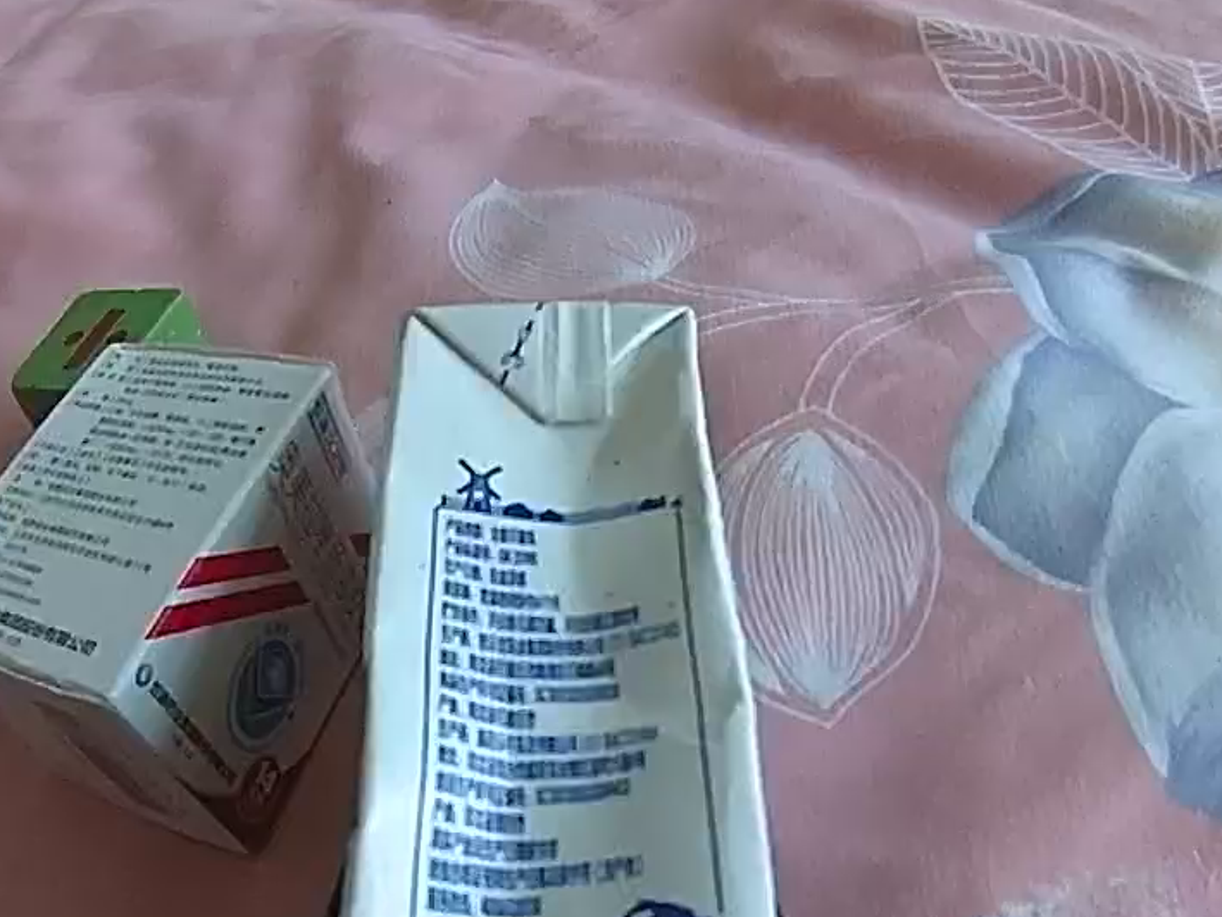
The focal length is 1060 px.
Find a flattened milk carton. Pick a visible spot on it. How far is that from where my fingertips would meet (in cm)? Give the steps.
Where the fingertips would meet: pixel (555, 903), depth ≈ 12.9 cm
Flattened milk carton: pixel (559, 859), depth ≈ 8.7 cm
Forward = object depth - fingertip depth = 8.7 - 12.9 = -4.2 cm
Right of the fingertips ≈ 0.0 cm
Down from the fingertips ≈ -1.6 cm
Total distance = sqrt(forward^2 + right^2 + down^2) = sqrt((-4.2)^2 + 0.0^2 + (-1.6)^2) = 4.5 cm
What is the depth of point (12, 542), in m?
0.128
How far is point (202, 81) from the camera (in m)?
0.297
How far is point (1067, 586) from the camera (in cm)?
14.8
